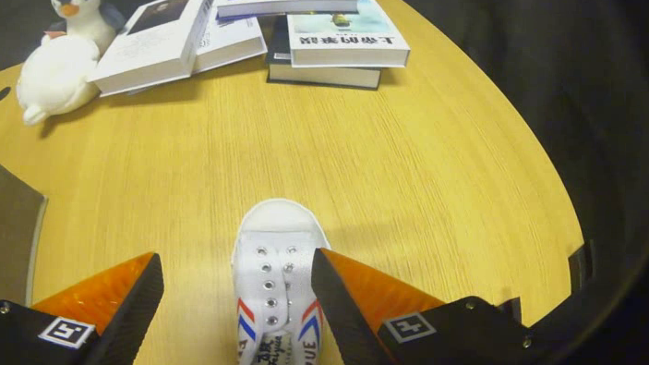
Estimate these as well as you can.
I need to know which is nearer the camera, the point at (294, 48) or the point at (109, 212). -> point at (109, 212)
How far back from the point at (246, 344) is the point at (425, 148) along the optical axis? (in centimetres) Leave out the unit. -> 15.8
Is the point at (199, 92) at a shallower depth than the point at (408, 19)? -> yes
